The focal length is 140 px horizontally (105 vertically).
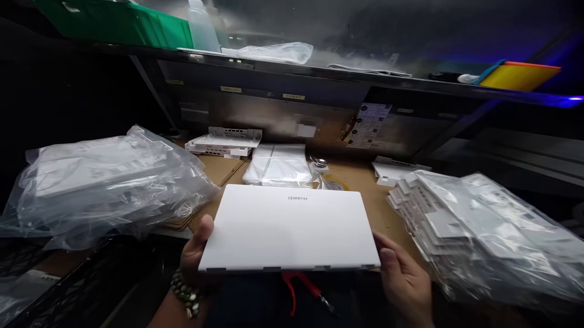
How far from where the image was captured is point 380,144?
2.004 feet

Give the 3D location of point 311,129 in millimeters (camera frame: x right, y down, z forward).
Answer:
(85, -188, 567)

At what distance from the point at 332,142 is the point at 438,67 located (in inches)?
15.78

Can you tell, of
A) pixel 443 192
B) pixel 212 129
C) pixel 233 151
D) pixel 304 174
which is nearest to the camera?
pixel 443 192

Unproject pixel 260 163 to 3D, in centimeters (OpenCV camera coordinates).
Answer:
(-10.3, -0.9, 50.1)

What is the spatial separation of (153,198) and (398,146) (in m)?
0.81

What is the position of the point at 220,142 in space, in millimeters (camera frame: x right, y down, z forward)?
(-257, -112, 530)

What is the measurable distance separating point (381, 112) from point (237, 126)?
576 mm

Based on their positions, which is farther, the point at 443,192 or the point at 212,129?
the point at 212,129

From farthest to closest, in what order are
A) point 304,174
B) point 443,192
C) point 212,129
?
1. point 212,129
2. point 304,174
3. point 443,192

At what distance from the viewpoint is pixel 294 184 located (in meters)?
0.44

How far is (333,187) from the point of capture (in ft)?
1.49

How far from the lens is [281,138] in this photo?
2.033 feet

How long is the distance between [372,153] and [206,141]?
696 mm

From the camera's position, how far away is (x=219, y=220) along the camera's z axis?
7.47 inches

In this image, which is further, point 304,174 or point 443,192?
point 304,174

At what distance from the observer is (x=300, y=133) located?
0.59 m

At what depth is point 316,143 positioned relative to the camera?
627 mm

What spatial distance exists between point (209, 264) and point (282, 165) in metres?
0.37

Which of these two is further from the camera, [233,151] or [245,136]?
[245,136]

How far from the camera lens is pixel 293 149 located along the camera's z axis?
24.12 inches

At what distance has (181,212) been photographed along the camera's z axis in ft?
1.09

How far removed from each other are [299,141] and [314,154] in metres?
0.12
